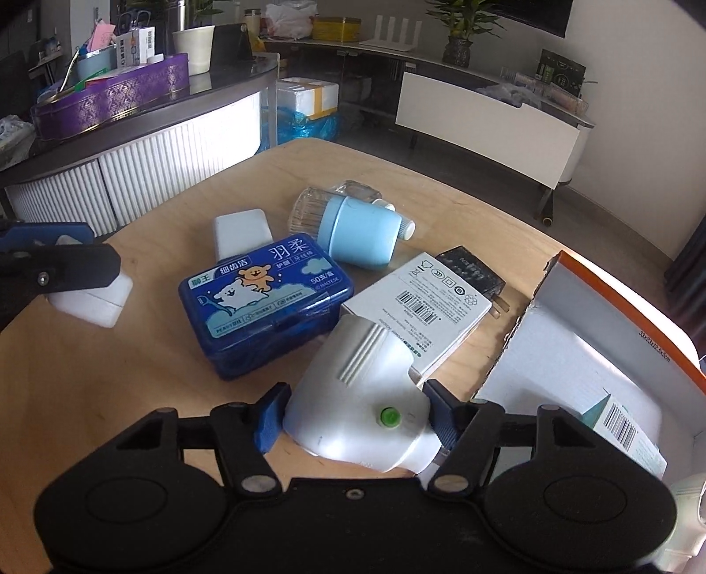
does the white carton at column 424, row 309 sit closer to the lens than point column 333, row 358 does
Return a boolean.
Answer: false
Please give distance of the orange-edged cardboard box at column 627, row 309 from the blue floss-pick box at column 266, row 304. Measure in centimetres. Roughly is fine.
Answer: ~24 centimetres
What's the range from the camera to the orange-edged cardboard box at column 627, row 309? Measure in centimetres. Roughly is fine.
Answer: ~18 centimetres
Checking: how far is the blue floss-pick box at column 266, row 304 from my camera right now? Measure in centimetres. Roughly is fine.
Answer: ~17 centimetres
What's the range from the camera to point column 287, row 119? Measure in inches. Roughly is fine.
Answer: ~41 inches
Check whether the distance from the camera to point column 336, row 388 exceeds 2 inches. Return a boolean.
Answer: true
